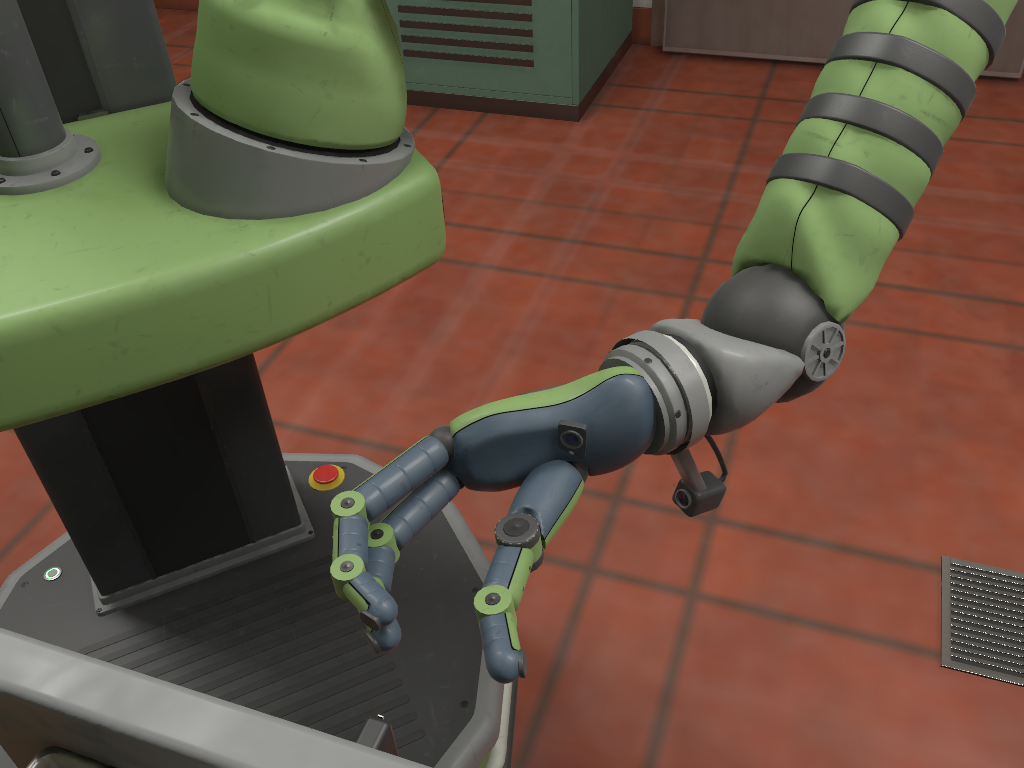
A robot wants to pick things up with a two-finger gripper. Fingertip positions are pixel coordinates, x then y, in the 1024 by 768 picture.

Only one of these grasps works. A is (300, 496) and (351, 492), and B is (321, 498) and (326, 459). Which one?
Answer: B

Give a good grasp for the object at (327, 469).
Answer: [[300, 482], [351, 474]]

